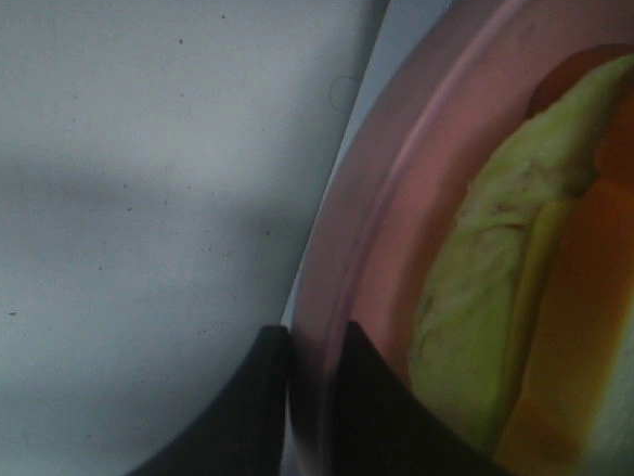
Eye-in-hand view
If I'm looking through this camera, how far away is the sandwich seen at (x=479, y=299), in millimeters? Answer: roughly 151 mm
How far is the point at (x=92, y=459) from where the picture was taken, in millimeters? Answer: roughly 194 mm
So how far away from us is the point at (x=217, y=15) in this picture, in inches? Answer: roughly 6.8 in
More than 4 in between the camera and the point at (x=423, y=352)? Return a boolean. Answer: true
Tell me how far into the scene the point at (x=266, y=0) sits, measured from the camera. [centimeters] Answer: roughly 17.9 cm
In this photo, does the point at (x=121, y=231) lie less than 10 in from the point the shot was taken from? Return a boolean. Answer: true
